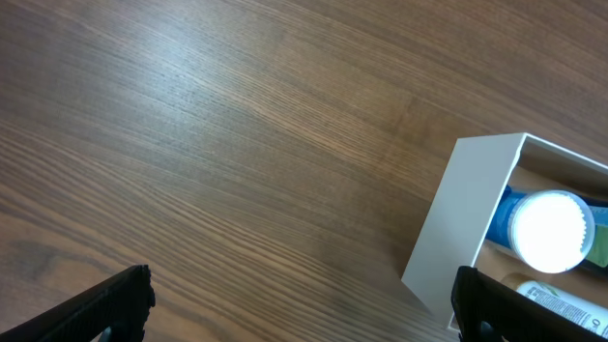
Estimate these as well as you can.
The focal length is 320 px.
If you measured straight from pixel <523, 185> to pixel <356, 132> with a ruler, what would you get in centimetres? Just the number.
21.6
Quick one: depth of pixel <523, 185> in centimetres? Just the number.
37.8
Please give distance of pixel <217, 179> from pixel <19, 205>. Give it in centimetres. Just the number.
21.6
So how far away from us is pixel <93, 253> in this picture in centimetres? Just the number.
34.9
